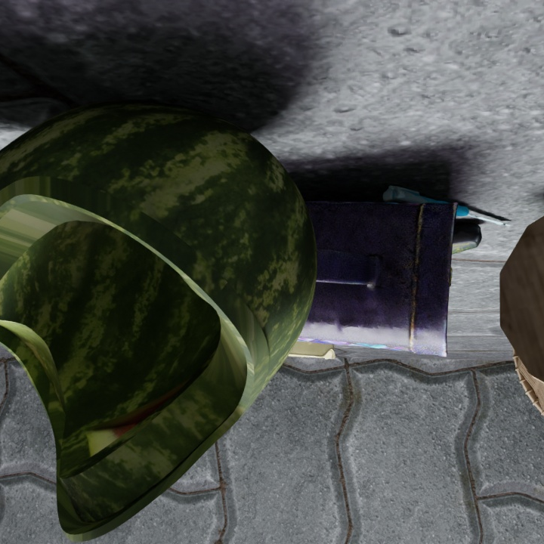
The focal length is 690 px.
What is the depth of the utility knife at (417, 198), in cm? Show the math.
Edges: (384, 192), (509, 222)
Physical size parallel to the image plane ≈ 11.9 cm
Apparent size = √((509 - 384)² + (222 - 192)²) = 129 px
Depth = focal length × physical size / apparent size = 690 × 11.9 / 129 = 63.7 cm
